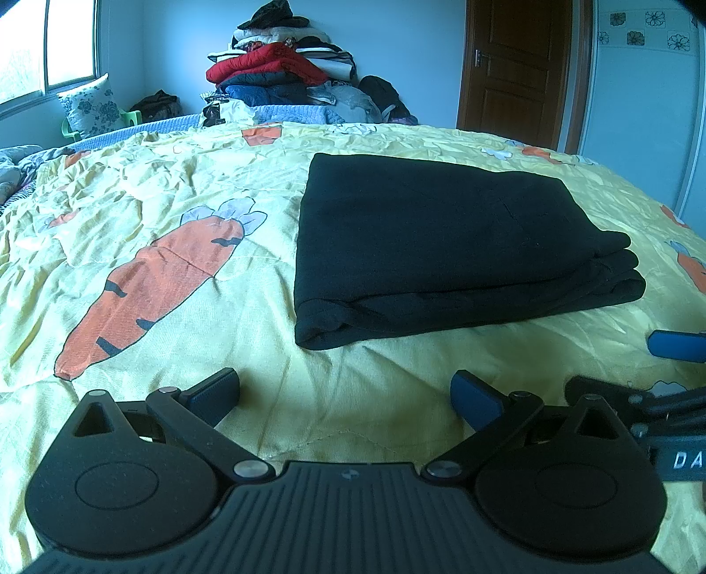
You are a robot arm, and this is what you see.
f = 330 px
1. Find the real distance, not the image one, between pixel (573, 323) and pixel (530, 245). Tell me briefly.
roughly 6.5 cm
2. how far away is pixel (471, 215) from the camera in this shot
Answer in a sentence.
It's roughly 23.7 cm from the lens.
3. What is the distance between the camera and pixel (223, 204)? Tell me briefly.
30.0 cm, roughly.
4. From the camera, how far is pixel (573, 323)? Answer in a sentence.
The depth is 17.8 cm.
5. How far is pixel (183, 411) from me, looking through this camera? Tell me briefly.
Roughly 8.0 cm from the viewpoint.
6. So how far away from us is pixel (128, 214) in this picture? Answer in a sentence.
I'd estimate 29.2 cm.
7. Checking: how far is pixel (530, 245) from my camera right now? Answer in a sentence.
Pixel (530, 245) sits about 20.9 cm away.
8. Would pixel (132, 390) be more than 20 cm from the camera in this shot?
No.
